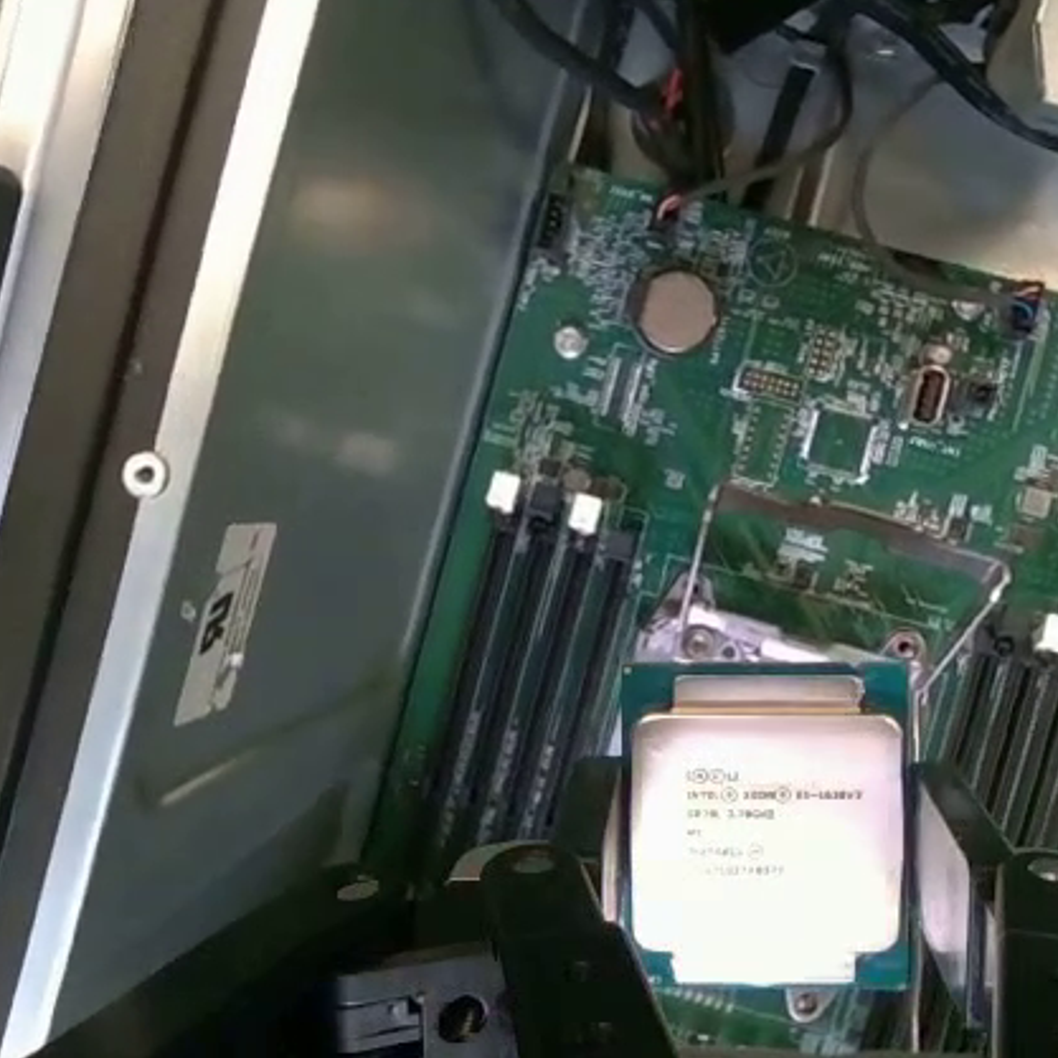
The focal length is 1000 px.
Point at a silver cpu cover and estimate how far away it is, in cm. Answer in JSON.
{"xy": [770, 810], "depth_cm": 14.1}
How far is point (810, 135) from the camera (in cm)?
26.6
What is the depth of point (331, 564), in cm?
18.5
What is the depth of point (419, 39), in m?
0.158
